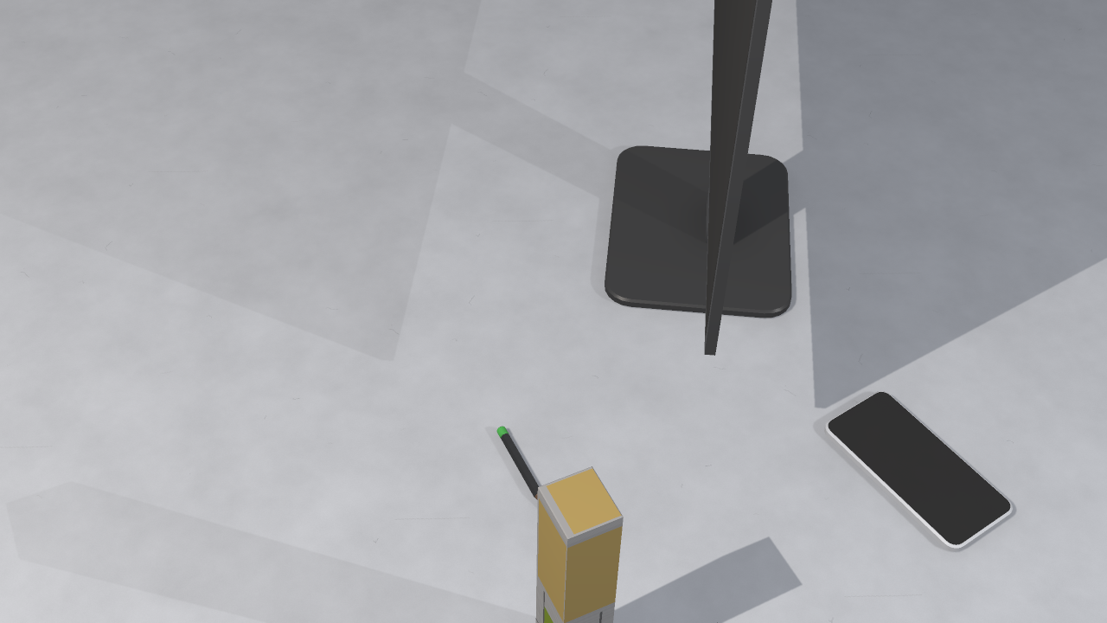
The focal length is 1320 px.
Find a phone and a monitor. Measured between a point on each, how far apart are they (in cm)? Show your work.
Phone: pixel (918, 471), depth ≈ 105.9 cm
Monitor: pixel (678, 195), depth ≈ 127.9 cm
Offset in the image plane ≈ 29.6 cm
Depth offset = 127.9 - 105.9 = 22.0 cm
Straight-line distance = √(offset in the image plane² + depth offset²) = √(29.6² + 22.0²) = 36.9 cm
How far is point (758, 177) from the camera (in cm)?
129.9
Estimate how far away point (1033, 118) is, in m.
1.387
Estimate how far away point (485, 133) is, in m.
1.355
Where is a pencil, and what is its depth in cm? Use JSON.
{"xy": [518, 460], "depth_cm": 106.1}
